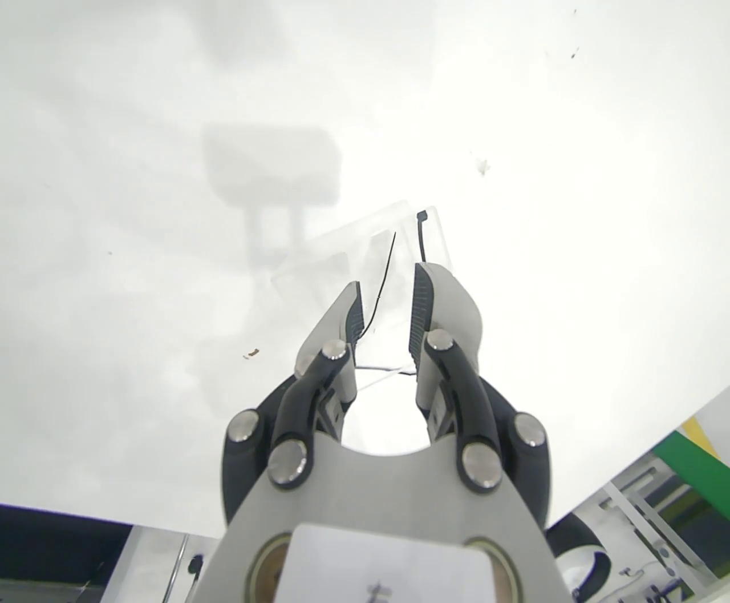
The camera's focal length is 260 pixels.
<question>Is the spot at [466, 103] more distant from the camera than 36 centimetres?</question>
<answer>no</answer>
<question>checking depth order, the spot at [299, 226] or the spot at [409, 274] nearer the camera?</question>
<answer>the spot at [299, 226]</answer>
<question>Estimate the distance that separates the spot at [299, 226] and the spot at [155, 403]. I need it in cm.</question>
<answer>16.5 centimetres</answer>
